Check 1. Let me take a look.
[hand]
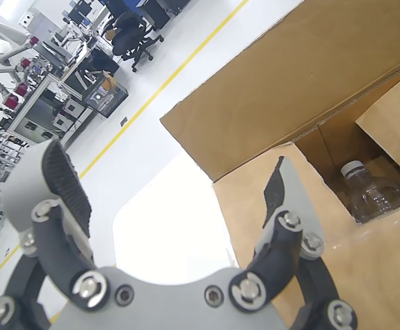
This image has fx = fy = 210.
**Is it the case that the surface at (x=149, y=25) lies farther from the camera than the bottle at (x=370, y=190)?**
yes

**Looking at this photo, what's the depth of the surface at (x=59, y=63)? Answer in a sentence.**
The surface at (x=59, y=63) has a depth from the camera of 2.44 m.

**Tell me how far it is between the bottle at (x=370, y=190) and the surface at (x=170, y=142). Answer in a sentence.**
The bottle at (x=370, y=190) and the surface at (x=170, y=142) sit about 1.46 m from each other.

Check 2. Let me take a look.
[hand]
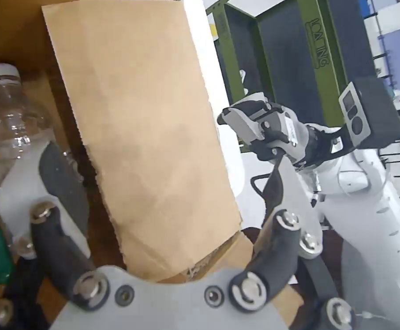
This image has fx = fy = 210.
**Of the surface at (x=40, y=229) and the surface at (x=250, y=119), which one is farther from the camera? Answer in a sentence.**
From the camera's viewpoint, the farther of the surface at (x=250, y=119) and the surface at (x=40, y=229) is the surface at (x=250, y=119).

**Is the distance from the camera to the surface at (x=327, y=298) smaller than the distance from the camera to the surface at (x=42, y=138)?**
yes

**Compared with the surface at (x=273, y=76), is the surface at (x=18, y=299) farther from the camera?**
no

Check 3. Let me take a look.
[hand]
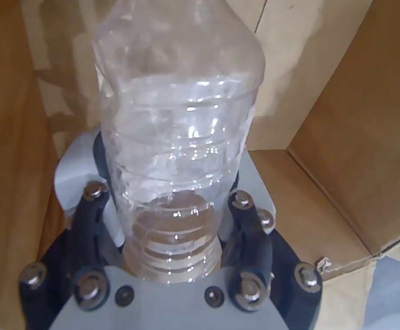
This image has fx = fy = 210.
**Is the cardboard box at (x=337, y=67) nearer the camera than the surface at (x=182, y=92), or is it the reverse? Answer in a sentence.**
Depth-wise, of the cardboard box at (x=337, y=67) and the surface at (x=182, y=92), the nearer is the surface at (x=182, y=92).

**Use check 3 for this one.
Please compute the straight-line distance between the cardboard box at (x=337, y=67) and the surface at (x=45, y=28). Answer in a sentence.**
The cardboard box at (x=337, y=67) and the surface at (x=45, y=28) sit about 0.27 m from each other.

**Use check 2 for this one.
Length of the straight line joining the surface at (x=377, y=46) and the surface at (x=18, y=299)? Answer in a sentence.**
The vector from the surface at (x=377, y=46) to the surface at (x=18, y=299) has a length of 4.97 m.

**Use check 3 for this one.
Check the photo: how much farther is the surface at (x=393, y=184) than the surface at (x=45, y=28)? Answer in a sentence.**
Along the viewing axis, the surface at (x=393, y=184) lies beyond the surface at (x=45, y=28) by 0.08 m.

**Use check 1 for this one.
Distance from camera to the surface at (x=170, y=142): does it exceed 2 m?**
no

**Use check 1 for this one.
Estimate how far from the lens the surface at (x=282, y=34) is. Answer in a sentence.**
The picture puts the surface at (x=282, y=34) at a depth of 0.23 m.

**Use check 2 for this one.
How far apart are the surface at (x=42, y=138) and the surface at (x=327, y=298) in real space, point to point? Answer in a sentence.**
The distance of the surface at (x=42, y=138) from the surface at (x=327, y=298) is about 0.23 m.

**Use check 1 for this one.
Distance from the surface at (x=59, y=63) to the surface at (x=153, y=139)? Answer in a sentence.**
distance from the surface at (x=153, y=139) to the surface at (x=59, y=63) is roughly 1.95 m

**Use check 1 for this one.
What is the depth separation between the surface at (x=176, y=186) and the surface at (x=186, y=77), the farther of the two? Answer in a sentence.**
Along the optical axis, the surface at (x=186, y=77) is offset behind the surface at (x=176, y=186) by 1.48 m.

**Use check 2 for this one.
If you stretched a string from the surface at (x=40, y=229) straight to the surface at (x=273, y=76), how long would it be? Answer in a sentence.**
The real-world distance between the surface at (x=40, y=229) and the surface at (x=273, y=76) is approximately 1.25 m.

